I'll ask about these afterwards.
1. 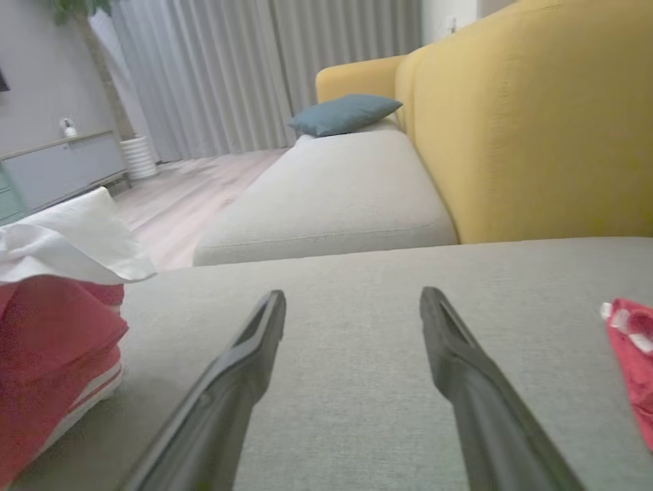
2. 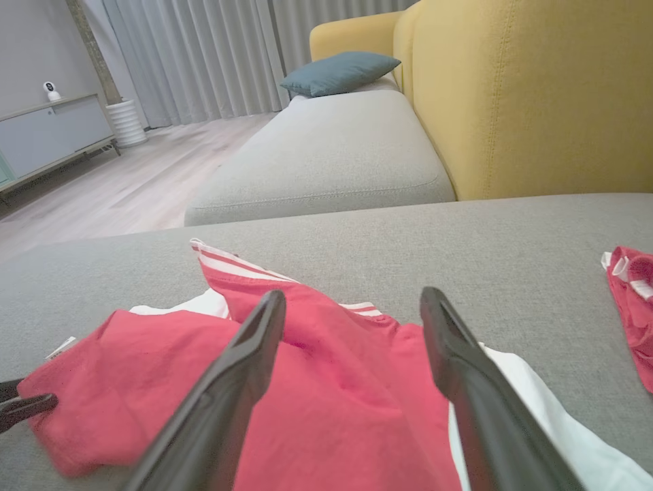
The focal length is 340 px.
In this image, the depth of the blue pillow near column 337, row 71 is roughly 1650 millimetres.
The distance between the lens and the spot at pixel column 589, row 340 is 220 millimetres.
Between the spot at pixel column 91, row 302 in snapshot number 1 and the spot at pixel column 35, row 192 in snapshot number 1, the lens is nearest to the spot at pixel column 91, row 302 in snapshot number 1.
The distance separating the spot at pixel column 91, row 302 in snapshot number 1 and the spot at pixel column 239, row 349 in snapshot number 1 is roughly 190 millimetres.
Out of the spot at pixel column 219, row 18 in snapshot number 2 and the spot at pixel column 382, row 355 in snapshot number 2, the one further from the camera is the spot at pixel column 219, row 18 in snapshot number 2.
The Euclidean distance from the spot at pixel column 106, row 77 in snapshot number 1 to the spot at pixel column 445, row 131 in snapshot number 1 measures 3527 millimetres.
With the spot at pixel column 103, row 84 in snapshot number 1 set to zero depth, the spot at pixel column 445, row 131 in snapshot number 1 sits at -2452 millimetres.
